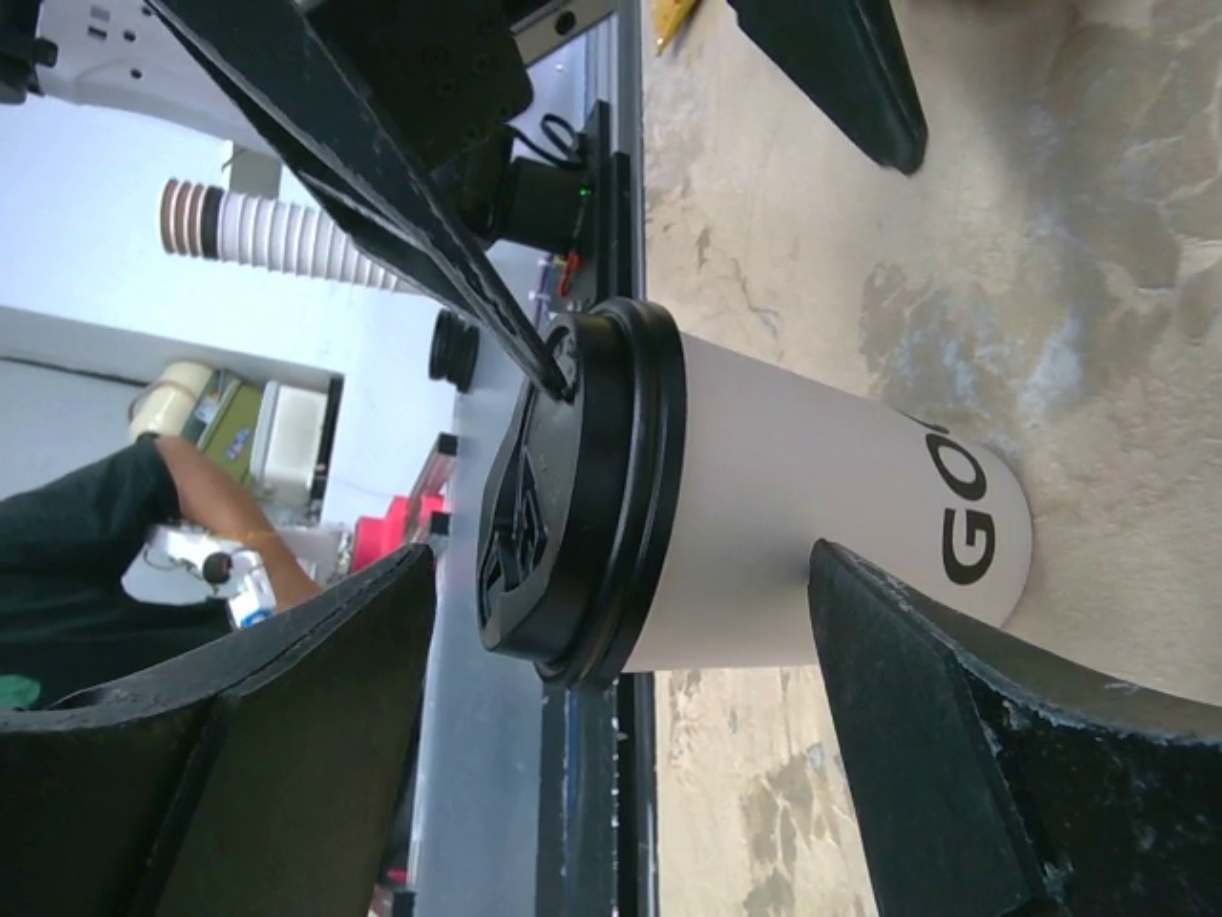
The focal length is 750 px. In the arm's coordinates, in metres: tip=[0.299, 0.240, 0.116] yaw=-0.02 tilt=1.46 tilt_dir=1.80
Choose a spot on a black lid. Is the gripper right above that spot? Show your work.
Black lid: at (583, 482)
Spot straight below the gripper: (619, 560)
Offset right in the image ≈ 0.013 m (as if seen from straight overhead; perspective puts the point's pixel left of the landing spot)
Offset up in the image ≈ 0.009 m
Image right, in the arm's axes = (cos(yaw), sin(yaw)) = (cos(-0.02), sin(-0.02)) = (1.000, -0.020)
Image up, in the arm's axes = (-sin(yaw), cos(yaw)) = (0.020, 1.000)
Move = offset right · image right + offset up · image up = 0.013 · (1.000, -0.020) + 0.009 · (0.020, 1.000) = (0.013, 0.009) m
New position = tip + move = (0.299, 0.240) + (0.013, 0.009) = (0.312, 0.249) m
Distance to move = √(0.013² + 0.009²) = 0.016 m
Lined up (within 0.02 m)? 0.016 < 0.02, so yes
